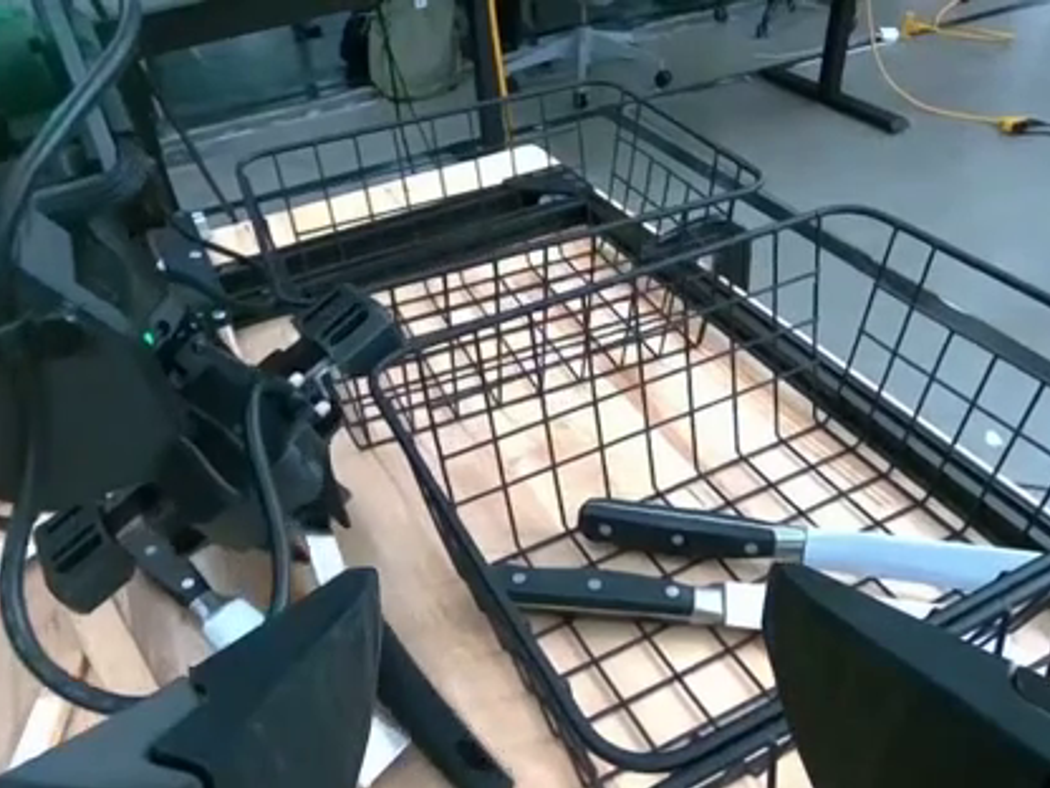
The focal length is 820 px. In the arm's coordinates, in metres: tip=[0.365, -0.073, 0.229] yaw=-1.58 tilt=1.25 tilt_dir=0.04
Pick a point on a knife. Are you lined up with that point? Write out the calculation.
Knife: at (652, 529)
Where the gripper would land if lowered vertically: below the image
Gap right in the image ≈ 0.035 m
Gap up in the image ≈ 0.221 m
Image right, in the arm's axes = (cos(yaw), sin(yaw)) = (cos(-1.58), sin(-1.58)) = (-0.009, -1.000)
Image up, in the arm's axes = (-sin(yaw), cos(yaw)) = (1.000, -0.009)
Move = gap right * image right + gap up * image up = 0.035 * (-0.009, -1.000) + 0.221 * (1.000, -0.009) = (0.221, -0.037) m
New position = tip + move = (0.365, -0.073) + (0.221, -0.037) = (0.586, -0.110) m
Length of the move = sqrt(0.221^2 + (-0.037)^2) = 0.224 m
Lined up (within 0.02 m)? 0.224 >= 0.02, so no
